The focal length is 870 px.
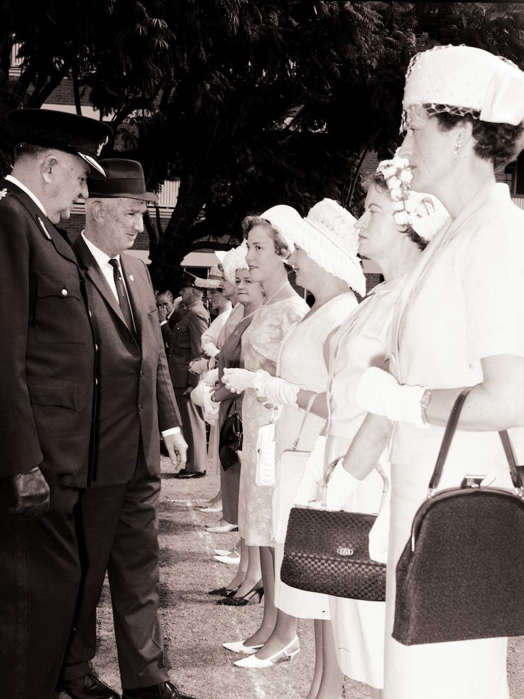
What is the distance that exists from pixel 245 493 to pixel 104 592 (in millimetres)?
1312

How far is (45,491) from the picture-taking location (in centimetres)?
289

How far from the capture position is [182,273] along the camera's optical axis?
1705cm

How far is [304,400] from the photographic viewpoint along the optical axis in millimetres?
3492

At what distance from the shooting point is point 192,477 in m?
10.0

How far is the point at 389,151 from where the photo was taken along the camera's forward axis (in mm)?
17359

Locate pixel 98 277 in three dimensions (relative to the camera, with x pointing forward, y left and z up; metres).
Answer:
(3.71, 0.70, 0.30)

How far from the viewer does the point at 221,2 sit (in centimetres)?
1214

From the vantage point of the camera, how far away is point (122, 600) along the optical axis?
3.70 meters

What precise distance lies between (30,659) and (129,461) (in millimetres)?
898

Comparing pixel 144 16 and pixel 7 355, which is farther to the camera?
pixel 144 16

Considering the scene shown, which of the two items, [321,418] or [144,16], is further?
[144,16]

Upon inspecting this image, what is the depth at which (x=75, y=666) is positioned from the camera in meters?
3.71

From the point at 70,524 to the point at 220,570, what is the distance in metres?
3.14

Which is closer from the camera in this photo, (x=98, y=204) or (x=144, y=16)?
(x=98, y=204)

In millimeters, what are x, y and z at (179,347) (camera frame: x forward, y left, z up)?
(10984, 1035, 31)

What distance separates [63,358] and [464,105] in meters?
1.76

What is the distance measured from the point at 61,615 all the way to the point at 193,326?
777cm

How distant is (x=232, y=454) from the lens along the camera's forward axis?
17.8 feet

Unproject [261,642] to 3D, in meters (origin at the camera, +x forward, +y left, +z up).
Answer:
(4.42, 0.00, -1.48)

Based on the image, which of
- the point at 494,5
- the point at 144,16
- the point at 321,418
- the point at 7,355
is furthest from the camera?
the point at 494,5

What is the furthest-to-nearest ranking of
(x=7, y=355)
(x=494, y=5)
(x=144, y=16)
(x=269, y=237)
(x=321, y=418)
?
(x=494, y=5)
(x=144, y=16)
(x=269, y=237)
(x=321, y=418)
(x=7, y=355)

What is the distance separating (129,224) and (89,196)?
8.6 inches
